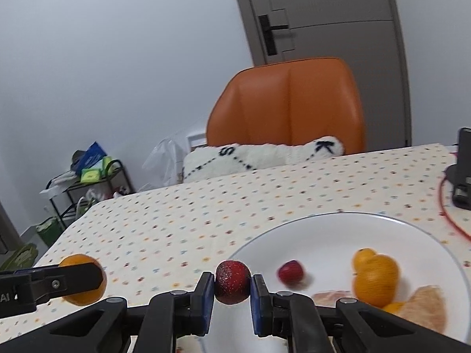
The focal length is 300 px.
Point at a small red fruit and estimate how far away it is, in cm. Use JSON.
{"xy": [291, 272], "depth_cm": 25.2}
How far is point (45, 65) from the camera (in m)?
1.616
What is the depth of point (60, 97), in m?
1.735
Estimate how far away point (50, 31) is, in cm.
147.8
